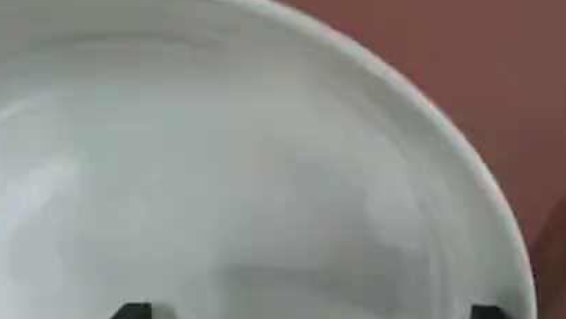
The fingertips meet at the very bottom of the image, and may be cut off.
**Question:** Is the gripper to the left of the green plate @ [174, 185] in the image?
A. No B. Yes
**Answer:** A

